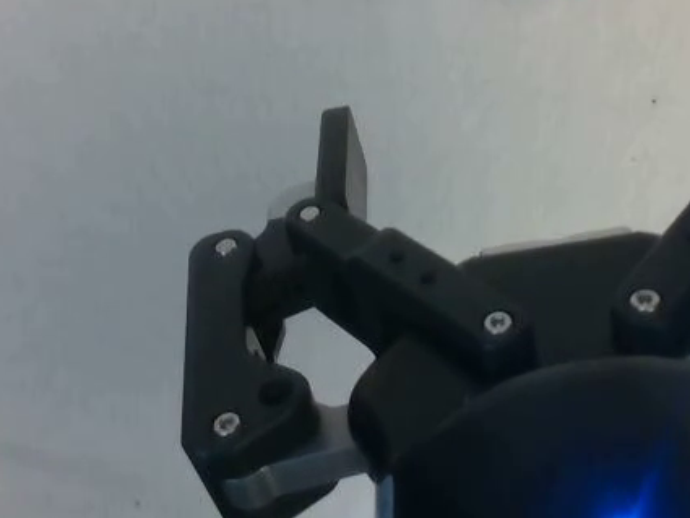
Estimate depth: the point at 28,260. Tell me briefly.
The point at 28,260 appears at a camera distance of 0.518 meters.

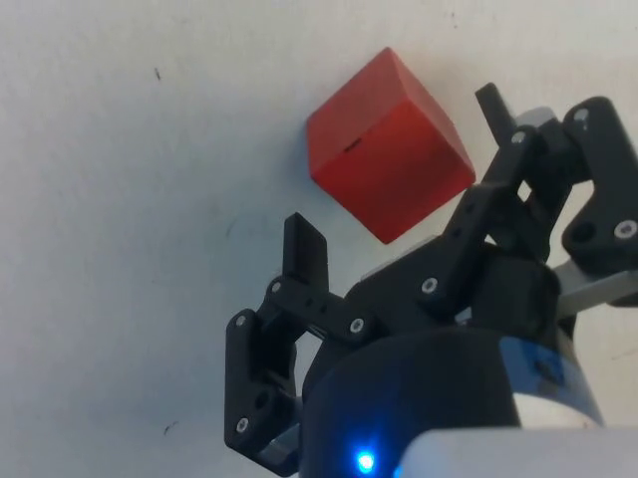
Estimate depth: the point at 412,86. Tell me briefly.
The point at 412,86 appears at a camera distance of 0.241 meters.

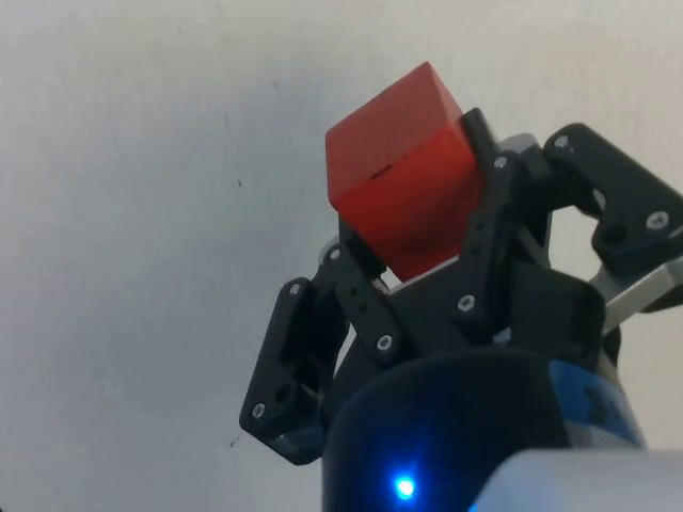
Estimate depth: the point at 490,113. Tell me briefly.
The point at 490,113 appears at a camera distance of 0.397 meters.

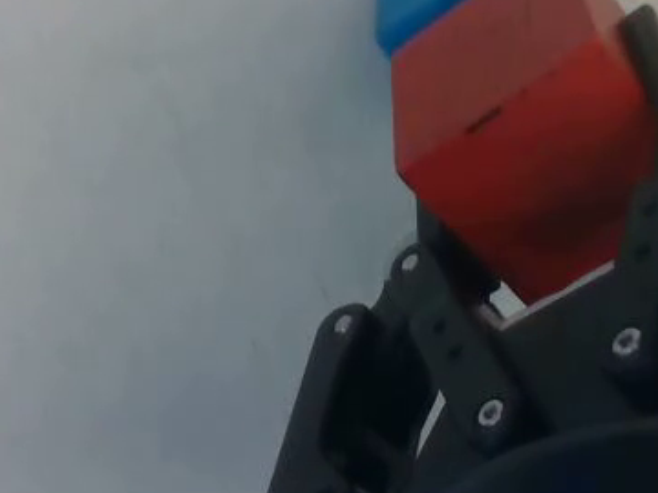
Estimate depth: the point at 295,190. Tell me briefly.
The point at 295,190 appears at a camera distance of 0.369 meters.

